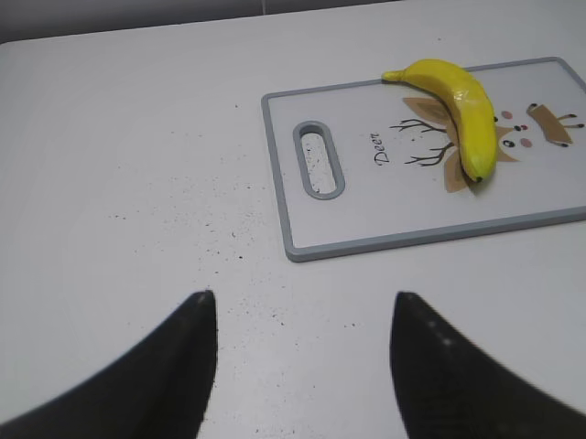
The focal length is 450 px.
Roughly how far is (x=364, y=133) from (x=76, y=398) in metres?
0.443

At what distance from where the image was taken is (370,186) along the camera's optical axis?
440mm

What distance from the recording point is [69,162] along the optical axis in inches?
18.94

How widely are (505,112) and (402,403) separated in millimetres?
464

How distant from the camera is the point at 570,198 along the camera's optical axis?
42.0 cm

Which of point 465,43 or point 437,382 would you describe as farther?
point 465,43

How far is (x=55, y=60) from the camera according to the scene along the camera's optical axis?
1.963 ft

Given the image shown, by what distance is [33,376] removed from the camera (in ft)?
1.125

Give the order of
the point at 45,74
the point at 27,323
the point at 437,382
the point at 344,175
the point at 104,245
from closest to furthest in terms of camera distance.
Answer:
the point at 437,382
the point at 27,323
the point at 104,245
the point at 344,175
the point at 45,74

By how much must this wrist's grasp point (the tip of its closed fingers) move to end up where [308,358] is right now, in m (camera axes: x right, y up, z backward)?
(0.007, -0.084, -0.222)

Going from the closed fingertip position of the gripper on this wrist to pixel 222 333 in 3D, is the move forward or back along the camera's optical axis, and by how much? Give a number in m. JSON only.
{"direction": "forward", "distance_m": 0.238}

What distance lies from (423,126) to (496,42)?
0.640ft

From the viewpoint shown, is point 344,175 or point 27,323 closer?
point 27,323

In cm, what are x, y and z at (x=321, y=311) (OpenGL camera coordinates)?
(2.1, -8.6, -36.6)

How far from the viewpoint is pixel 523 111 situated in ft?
1.628

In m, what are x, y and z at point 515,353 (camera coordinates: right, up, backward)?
(0.164, -0.110, -0.339)

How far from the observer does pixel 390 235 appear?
39.8cm

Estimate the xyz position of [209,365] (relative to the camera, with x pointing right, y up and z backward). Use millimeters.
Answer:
(-21, -39, -111)

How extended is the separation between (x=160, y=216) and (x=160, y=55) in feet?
0.885

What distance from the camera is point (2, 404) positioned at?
0.330 meters

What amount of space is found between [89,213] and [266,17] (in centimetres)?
37.8

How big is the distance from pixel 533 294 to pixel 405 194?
5.39 inches

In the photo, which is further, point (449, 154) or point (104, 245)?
point (449, 154)

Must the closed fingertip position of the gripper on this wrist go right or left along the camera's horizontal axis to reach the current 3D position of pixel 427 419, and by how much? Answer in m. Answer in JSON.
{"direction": "right", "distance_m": 0.025}

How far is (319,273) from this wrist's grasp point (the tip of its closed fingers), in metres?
0.270

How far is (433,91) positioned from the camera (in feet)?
1.643

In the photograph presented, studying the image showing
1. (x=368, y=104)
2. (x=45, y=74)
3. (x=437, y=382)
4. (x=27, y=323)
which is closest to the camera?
(x=437, y=382)
